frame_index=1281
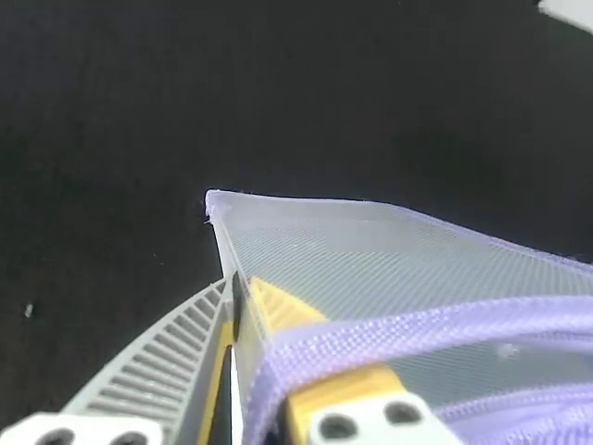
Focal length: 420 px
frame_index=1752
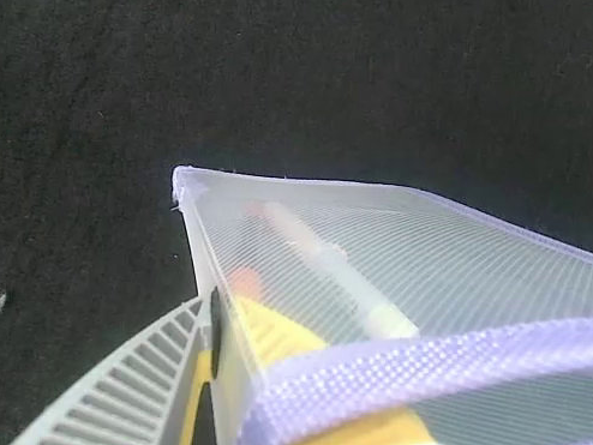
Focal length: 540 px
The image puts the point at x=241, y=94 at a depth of 10.4 inches.
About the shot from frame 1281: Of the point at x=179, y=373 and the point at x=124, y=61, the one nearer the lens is the point at x=179, y=373.
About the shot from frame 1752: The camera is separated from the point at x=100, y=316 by 10.2 inches.
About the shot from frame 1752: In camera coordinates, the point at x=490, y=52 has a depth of 11.3 inches.
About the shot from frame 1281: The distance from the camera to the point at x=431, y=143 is 13.2 inches.
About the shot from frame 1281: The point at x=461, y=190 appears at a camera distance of 13.3 inches.
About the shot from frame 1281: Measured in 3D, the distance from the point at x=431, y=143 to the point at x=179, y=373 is 11.6 inches.
